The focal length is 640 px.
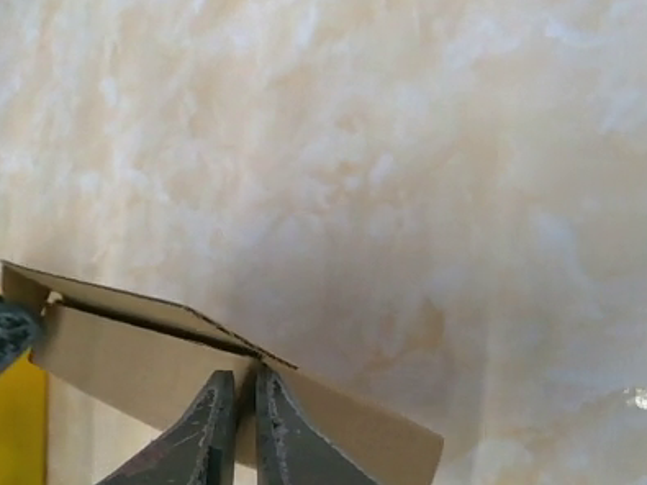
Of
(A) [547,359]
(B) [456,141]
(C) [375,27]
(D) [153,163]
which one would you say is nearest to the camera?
(A) [547,359]

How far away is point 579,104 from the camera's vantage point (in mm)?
217

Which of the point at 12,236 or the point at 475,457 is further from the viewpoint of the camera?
the point at 12,236

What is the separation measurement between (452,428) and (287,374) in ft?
0.305

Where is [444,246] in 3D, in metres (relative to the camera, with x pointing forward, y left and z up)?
(0.235, -0.043, -0.002)

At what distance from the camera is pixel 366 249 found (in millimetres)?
255

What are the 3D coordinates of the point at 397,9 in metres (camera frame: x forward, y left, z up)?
(0.267, -0.029, 0.092)

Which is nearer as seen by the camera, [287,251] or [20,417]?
[287,251]

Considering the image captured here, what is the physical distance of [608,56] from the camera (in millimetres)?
214

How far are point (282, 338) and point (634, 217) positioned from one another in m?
0.139

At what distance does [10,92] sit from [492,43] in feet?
1.234

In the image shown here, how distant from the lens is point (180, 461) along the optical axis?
8.8 centimetres

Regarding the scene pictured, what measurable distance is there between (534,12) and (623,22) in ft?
0.097

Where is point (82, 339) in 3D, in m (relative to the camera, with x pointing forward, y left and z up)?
(0.216, 0.084, -0.034)

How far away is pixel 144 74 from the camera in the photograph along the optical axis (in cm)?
36.7

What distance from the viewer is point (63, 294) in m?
0.233

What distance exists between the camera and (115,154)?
14.61 inches

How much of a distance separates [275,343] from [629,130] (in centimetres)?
15.2

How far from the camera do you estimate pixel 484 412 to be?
21.4 cm

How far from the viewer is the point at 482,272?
0.224 metres

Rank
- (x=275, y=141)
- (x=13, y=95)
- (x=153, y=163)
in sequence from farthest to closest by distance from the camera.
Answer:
(x=13, y=95) → (x=153, y=163) → (x=275, y=141)

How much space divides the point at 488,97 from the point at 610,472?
5.08 inches

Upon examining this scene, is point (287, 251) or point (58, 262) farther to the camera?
point (58, 262)
